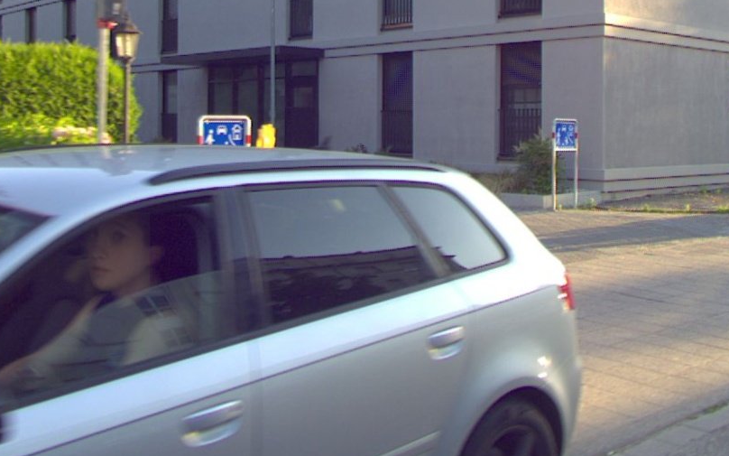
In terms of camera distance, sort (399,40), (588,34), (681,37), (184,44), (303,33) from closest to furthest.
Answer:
(588,34), (681,37), (399,40), (303,33), (184,44)

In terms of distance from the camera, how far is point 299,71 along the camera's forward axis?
83.7ft

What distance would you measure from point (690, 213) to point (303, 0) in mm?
12408

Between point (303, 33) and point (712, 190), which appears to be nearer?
point (712, 190)

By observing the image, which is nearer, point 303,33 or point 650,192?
point 650,192

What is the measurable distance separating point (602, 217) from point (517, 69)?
5.73 metres

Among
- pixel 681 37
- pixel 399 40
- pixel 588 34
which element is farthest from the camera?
pixel 399 40

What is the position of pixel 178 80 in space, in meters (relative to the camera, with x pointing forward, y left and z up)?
(27.26, 5.81, 4.38)

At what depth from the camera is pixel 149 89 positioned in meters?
28.6

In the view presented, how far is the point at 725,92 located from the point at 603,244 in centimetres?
1122

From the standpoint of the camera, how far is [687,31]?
1893 centimetres

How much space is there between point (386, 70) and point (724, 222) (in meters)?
9.92

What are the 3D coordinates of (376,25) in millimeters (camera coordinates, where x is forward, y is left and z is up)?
(21158, -286, 4649)

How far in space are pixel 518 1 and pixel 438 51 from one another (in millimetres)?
2205

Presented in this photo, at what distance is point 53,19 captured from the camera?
109ft

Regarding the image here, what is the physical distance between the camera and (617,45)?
17200 mm

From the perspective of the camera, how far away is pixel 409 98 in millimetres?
20883

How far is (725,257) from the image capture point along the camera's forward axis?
32.9 feet

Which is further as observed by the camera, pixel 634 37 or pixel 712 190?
pixel 712 190

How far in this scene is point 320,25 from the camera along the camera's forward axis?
22.6 m

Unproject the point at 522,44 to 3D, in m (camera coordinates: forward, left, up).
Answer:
(18.57, -3.27, 3.67)

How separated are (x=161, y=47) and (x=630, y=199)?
1683cm

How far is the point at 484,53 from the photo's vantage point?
19014mm
